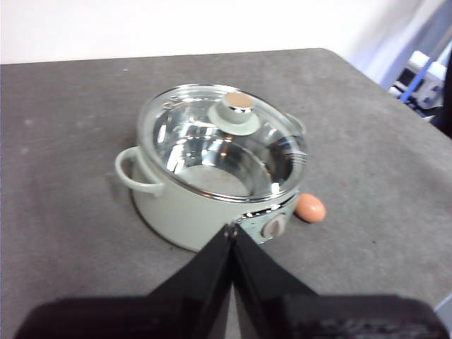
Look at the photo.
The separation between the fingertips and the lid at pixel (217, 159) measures 43.2 cm.
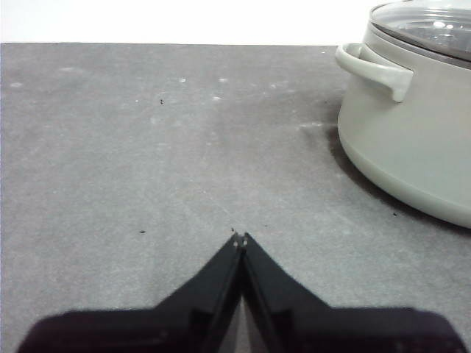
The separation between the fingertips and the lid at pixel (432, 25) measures 36.4 cm.
